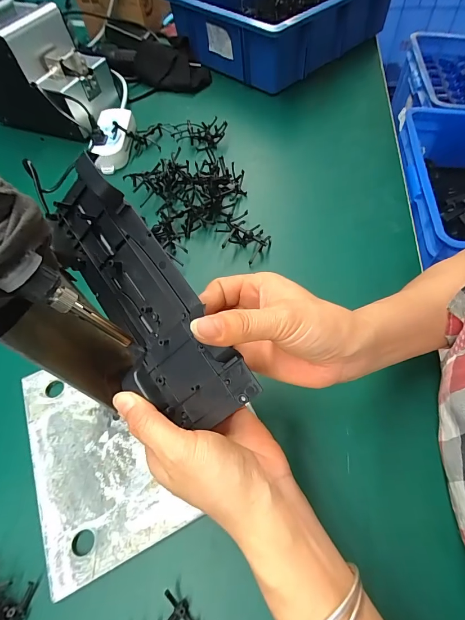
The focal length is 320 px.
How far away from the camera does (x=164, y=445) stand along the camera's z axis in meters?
0.186

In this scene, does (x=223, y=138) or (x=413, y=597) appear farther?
(x=223, y=138)

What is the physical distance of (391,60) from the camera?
153.5 cm

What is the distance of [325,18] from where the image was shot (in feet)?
1.936

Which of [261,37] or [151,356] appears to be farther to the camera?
[261,37]

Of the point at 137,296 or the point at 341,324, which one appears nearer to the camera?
the point at 341,324

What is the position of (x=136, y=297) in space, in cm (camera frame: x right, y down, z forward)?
(-6.4, -0.8, 23.0)

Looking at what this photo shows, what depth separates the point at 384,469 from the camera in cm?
27.8

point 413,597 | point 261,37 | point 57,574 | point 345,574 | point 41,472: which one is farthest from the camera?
point 261,37

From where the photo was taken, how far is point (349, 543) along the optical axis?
0.247 meters

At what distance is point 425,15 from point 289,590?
208.2cm

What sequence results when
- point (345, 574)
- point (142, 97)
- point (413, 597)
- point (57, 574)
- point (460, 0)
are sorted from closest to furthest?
point (345, 574), point (413, 597), point (57, 574), point (142, 97), point (460, 0)

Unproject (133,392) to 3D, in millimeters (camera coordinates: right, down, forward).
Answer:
(-61, 52, 213)

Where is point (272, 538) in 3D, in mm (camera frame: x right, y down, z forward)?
(23, 126, 178)

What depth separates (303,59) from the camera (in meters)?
0.622

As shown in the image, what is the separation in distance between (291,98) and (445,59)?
899 millimetres

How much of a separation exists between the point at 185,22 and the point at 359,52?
1.303 feet

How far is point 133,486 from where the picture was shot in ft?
0.951

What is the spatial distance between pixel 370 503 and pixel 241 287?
0.214 m

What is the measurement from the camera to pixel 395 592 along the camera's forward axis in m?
0.221

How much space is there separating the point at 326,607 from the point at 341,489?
11.4 cm

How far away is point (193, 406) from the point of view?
21.2 cm

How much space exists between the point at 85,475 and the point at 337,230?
0.408 meters
